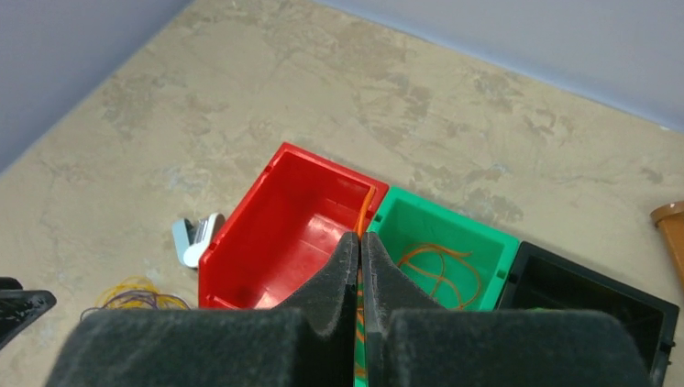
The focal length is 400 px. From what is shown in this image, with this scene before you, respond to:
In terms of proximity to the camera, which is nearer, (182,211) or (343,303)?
(343,303)

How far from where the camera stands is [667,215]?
355mm

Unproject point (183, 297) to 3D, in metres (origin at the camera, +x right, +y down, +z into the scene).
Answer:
(-0.168, 0.111, 0.430)

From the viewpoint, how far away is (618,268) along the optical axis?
0.371m

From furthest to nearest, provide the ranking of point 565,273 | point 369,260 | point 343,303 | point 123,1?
point 123,1 → point 565,273 → point 369,260 → point 343,303

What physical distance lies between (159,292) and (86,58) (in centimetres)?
41.0

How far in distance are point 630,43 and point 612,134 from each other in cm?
9.8

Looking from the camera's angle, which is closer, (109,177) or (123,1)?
(109,177)

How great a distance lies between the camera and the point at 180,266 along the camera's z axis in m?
0.448

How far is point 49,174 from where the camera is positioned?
54.0 cm

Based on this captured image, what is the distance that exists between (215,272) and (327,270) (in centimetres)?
29.9

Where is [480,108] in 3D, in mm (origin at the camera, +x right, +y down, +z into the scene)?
(171, -104, 482)

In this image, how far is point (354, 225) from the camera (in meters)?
0.427

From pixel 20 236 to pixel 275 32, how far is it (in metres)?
0.426

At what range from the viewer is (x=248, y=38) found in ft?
1.988

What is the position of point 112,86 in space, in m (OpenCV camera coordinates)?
(-0.336, -0.157, 0.601)

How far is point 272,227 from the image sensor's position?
1.419ft

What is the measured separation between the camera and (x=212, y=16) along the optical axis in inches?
25.35

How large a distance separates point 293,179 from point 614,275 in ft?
1.100

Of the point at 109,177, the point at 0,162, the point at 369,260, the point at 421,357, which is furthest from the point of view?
the point at 0,162

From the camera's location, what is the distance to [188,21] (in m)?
0.646

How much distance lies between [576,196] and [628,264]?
0.272ft

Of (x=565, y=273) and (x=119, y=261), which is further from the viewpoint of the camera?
(x=119, y=261)
